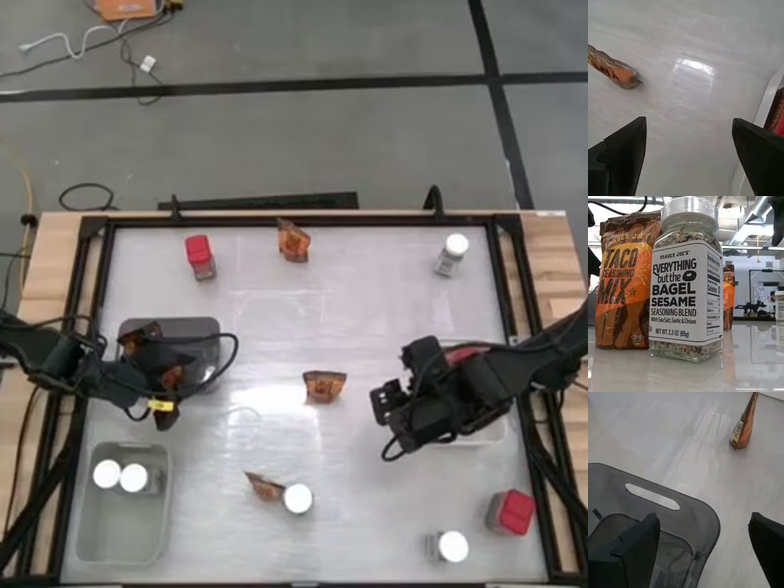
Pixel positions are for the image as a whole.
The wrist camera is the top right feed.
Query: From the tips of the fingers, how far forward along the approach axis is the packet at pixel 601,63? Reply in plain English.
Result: The axial distance from the jaws to the packet at pixel 601,63 is 10.8 centimetres.
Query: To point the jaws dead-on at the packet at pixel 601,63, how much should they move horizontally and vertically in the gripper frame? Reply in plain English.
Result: Relative to where the gripper currently aims, the packet at pixel 601,63 lies 8.9 centimetres to the left and 1.4 centimetres up.
